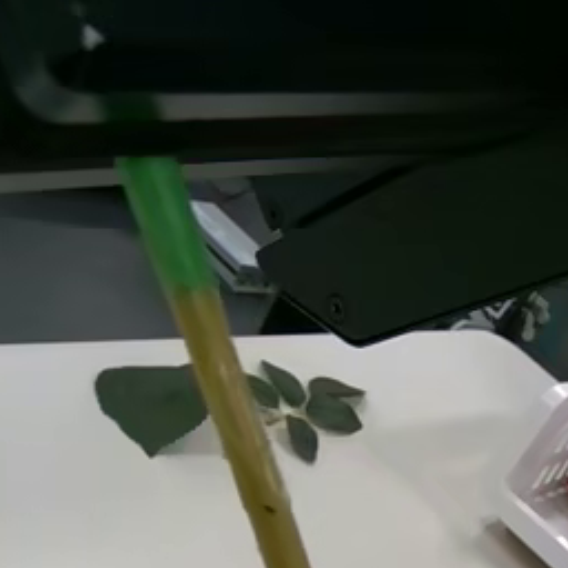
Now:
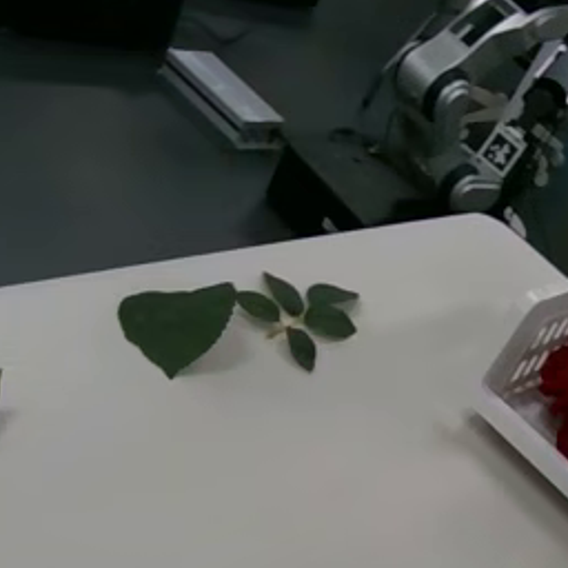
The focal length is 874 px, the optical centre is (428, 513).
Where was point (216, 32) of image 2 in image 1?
[220, 187]
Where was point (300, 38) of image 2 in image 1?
hidden
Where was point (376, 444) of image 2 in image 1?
[385, 545]
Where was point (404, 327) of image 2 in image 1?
[414, 428]
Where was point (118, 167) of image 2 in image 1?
[114, 300]
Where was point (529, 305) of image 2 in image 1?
[556, 399]
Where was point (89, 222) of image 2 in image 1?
hidden
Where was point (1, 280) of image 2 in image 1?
out of view
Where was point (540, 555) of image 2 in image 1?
out of view
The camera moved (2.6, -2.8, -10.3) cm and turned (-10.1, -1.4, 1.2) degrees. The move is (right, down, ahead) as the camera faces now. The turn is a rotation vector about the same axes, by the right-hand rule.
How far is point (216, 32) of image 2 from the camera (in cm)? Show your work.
Same point in image 1: (220, 187)
Lens distortion: too large to triangulate
Depth by eye ≈ 312.5 cm
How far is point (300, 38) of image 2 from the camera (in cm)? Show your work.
Same point in image 1: hidden, so can't triangulate
Depth by eye ≈ 350.2 cm
